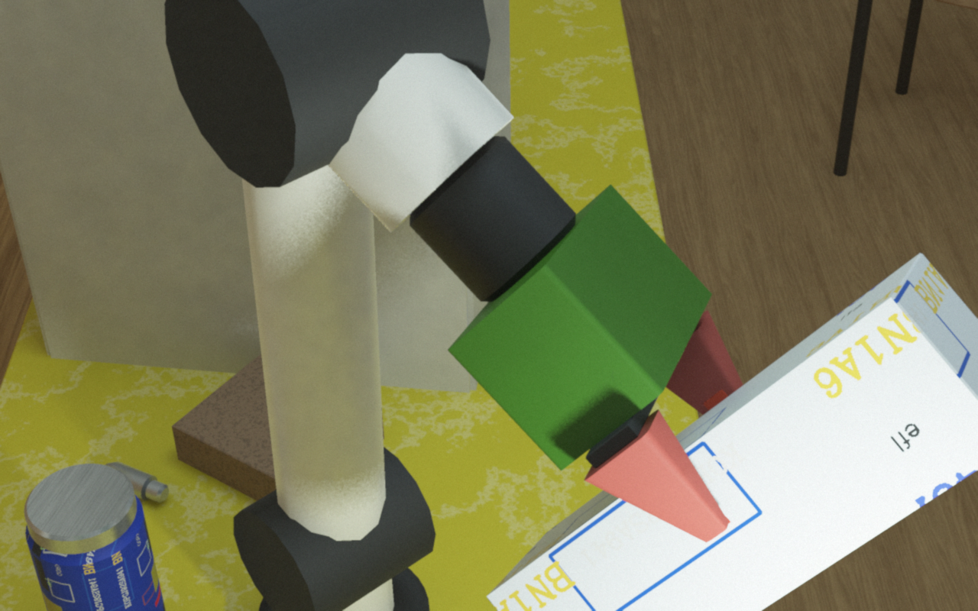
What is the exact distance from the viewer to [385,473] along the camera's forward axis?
0.924 m

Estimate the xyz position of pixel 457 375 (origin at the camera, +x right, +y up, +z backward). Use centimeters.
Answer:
(-2.5, -5.5, -119.0)

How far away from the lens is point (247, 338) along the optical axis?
119.8cm

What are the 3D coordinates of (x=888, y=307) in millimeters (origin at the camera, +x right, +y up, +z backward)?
(138, -1, -525)

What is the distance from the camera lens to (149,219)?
1.139 metres

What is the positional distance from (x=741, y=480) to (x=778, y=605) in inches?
68.92

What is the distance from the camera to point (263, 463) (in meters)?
1.089

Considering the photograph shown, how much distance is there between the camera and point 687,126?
3.302 metres

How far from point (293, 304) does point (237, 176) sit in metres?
0.347

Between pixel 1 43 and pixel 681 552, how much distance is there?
691 mm

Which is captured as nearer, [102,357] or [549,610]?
[549,610]

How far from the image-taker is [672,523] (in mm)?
559

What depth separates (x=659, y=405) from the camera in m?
1.184

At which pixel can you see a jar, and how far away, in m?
(91, 542), 0.890 m

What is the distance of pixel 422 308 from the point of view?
115.3 centimetres

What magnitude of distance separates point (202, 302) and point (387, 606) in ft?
1.090

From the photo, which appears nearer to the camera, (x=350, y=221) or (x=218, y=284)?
(x=350, y=221)

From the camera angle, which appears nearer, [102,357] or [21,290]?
[102,357]
